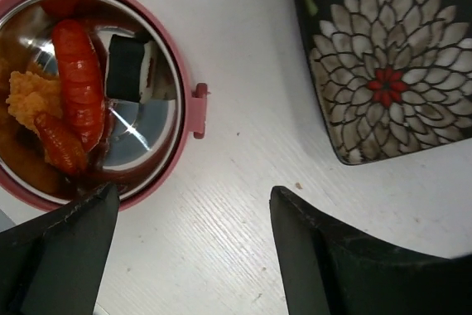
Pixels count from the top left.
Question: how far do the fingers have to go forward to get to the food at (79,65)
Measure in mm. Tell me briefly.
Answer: Still 105 millimeters.

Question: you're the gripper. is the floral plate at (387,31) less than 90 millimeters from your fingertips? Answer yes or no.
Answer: No

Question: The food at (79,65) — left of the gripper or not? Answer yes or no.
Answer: Yes

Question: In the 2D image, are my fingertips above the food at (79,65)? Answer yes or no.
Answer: No.

